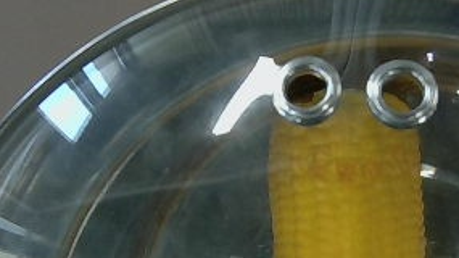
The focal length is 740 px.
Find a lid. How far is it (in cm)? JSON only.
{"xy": [437, 153], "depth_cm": 26.7}
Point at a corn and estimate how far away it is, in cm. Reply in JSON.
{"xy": [343, 176], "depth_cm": 22.6}
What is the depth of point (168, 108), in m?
0.214
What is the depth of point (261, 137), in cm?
24.0
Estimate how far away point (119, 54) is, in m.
0.199
